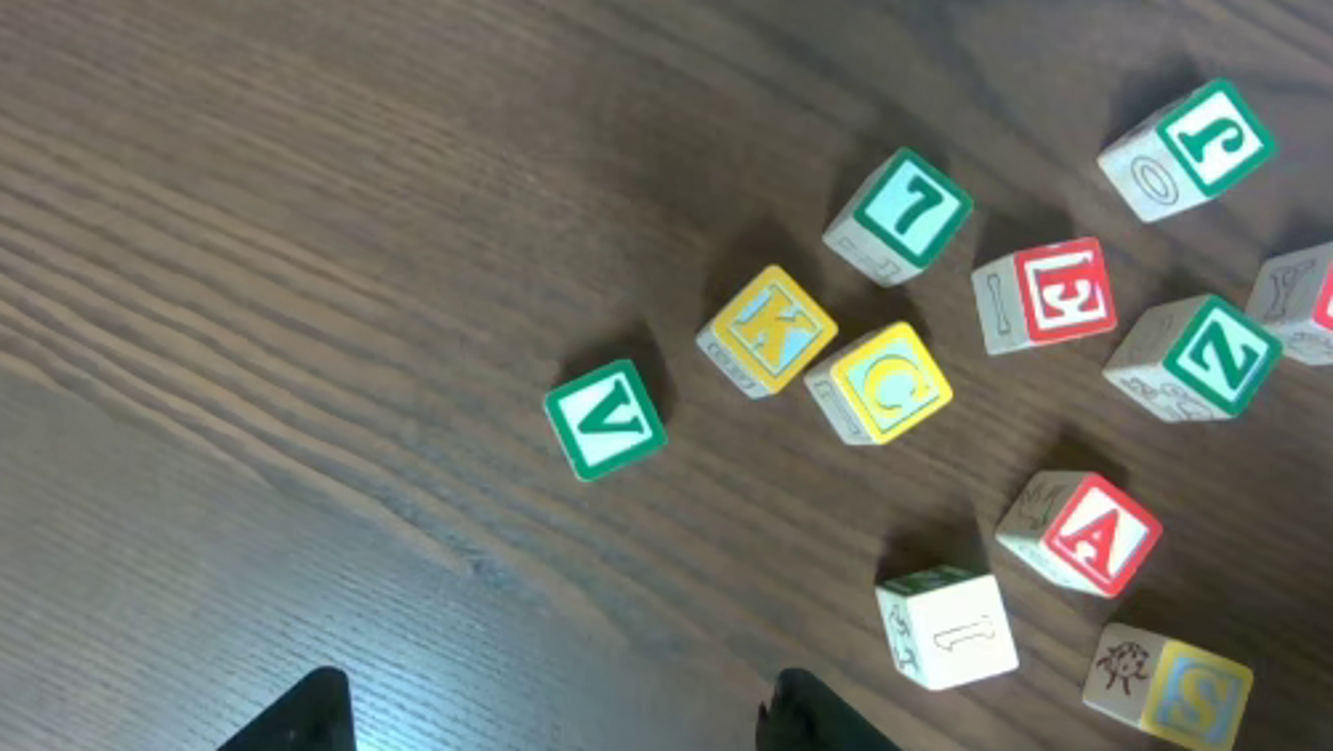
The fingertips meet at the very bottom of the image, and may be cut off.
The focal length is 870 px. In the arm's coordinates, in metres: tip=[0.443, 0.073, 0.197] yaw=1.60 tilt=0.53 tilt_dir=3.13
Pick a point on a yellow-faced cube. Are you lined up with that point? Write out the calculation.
Yellow-faced cube: pixel (879, 384)
Where the gripper would land: (532, 558)
Gap right in the image ~ 0.108 m
Gap up in the image ~ 0.058 m
Image right, in the arm's axes = (cos(yaw), sin(yaw)) = (cos(1.60), sin(1.60)) = (-0.029, 1.000)
Image up, in the arm's axes = (-sin(yaw), cos(yaw)) = (-1.000, -0.029)
Move = gap right * image right + gap up * image up = 0.108 * (-0.029, 1.000) + 0.058 * (-1.000, -0.029) = (-0.061, 0.106) m
Target = tip + move = (0.443, 0.073) + (-0.061, 0.106) = (0.382, 0.179) m
Length of the move = sqrt((-0.061)**2 + 0.106**2) = 0.122 m
Lined up (within 0.02 m)? 0.122 >= 0.02, so no
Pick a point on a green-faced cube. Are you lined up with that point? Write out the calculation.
Green-faced cube: pixel (1193, 360)
Where the gripper would land: (532, 558)
Gap right in the image ~ 0.208 m
Gap up in the image ~ 0.067 m
Image right, in the arm's axes = (cos(yaw), sin(yaw)) = (cos(1.60), sin(1.60)) = (-0.029, 1.000)
Image up, in the arm's axes = (-sin(yaw), cos(yaw)) = (-1.000, -0.029)
Move = gap right * image right + gap up * image up = 0.208 * (-0.029, 1.000) + 0.067 * (-1.000, -0.029) = (-0.073, 0.206) m
Target = tip + move = (0.443, 0.073) + (-0.073, 0.206) = (0.370, 0.279) m
Length of the move = sqrt((-0.073)**2 + 0.206**2) = 0.219 m
Lined up (within 0.02 m)? 0.219 >= 0.02, so no
